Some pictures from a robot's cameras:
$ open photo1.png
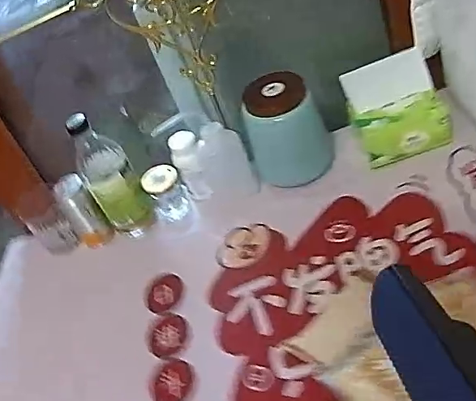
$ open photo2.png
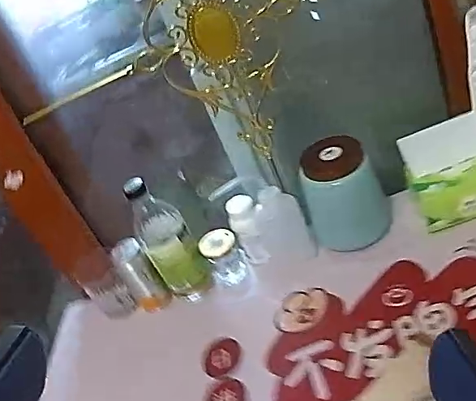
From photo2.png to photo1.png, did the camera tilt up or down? down
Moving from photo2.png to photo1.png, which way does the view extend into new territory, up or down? down
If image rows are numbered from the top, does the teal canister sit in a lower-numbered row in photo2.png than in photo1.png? no
